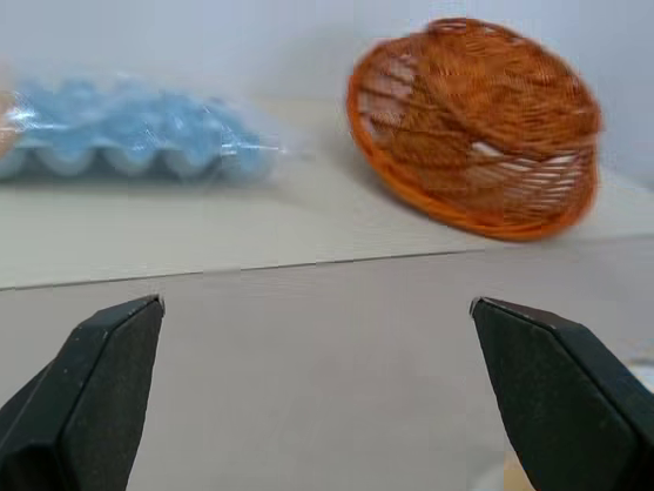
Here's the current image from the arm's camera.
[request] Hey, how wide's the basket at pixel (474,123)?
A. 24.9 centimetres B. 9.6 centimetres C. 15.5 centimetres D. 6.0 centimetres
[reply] A
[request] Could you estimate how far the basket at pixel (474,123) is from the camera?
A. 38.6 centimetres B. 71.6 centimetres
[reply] A
